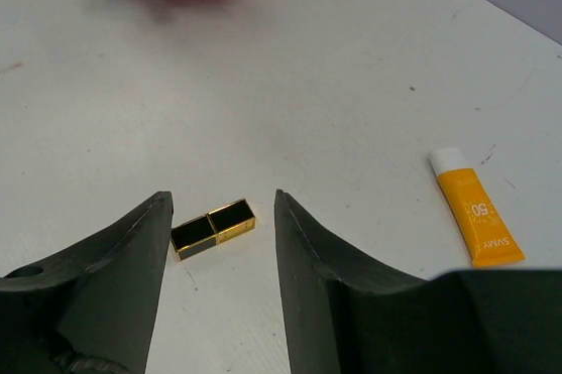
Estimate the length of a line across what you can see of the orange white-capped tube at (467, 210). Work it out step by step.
Actual size ≈ 3.5 cm
Opposite edges: (455, 218), (489, 198)
Size in the image = √((489 - 455)² + (218 - 198)²) = 39 px
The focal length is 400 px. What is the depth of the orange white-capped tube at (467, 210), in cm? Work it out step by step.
Depth = focal length · actual size / size in the image = 400 · 3.5 / 39 = 35.9 cm
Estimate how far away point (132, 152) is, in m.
0.407
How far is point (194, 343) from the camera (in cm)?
30.6
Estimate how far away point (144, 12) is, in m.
0.536
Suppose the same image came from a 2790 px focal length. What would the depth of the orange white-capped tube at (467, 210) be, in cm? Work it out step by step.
Depth = focal length · actual size / size in the image = 2790 · 3.5 / 39 = 250.4 cm
